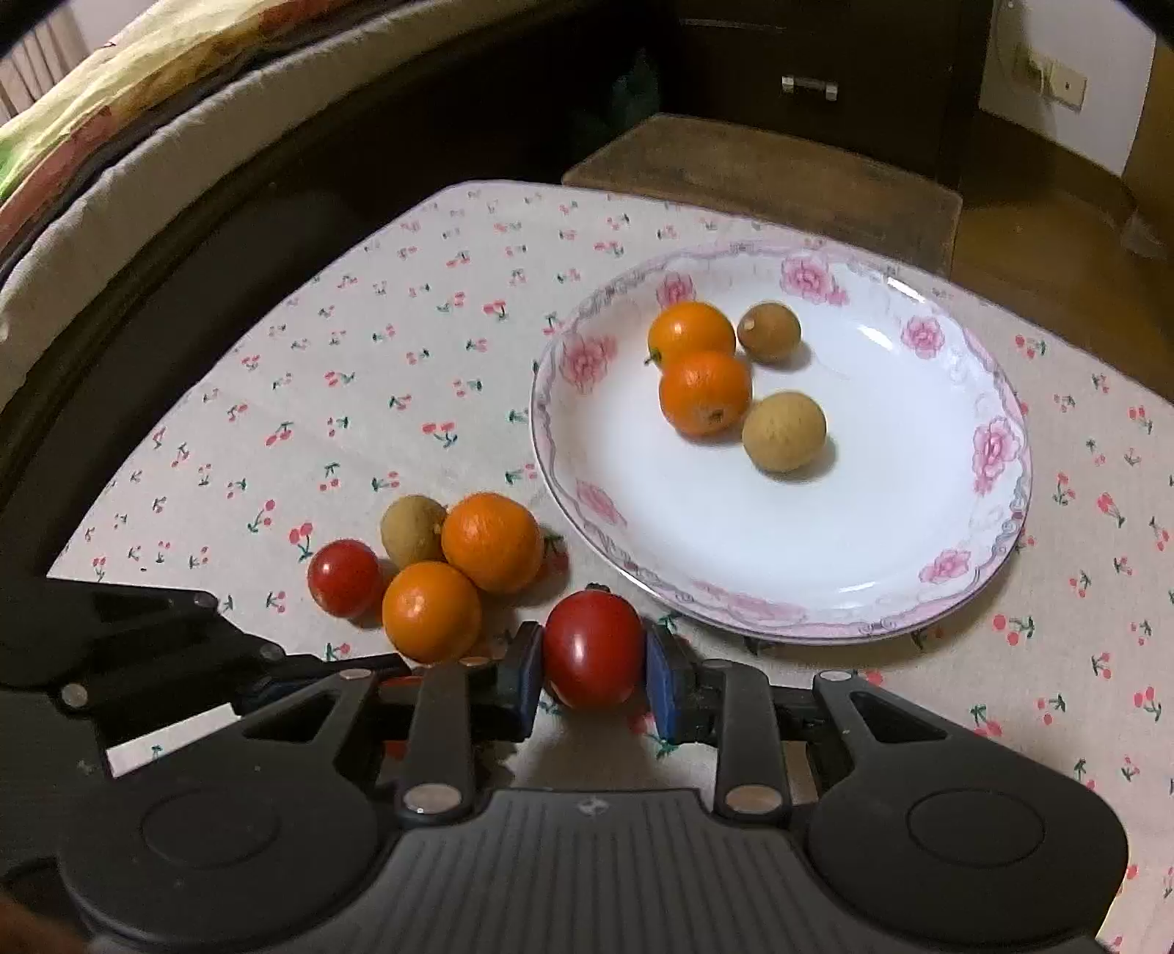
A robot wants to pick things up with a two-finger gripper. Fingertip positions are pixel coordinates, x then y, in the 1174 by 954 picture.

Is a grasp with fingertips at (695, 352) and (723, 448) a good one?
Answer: No

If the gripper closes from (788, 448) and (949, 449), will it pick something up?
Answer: No

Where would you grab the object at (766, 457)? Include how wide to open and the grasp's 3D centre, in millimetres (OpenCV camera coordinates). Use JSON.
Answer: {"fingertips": [[772, 385], [772, 531]], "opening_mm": 67, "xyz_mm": [66, -22, 193]}

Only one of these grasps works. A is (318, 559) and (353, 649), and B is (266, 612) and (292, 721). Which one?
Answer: A

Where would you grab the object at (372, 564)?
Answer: [[338, 644], [371, 534]]

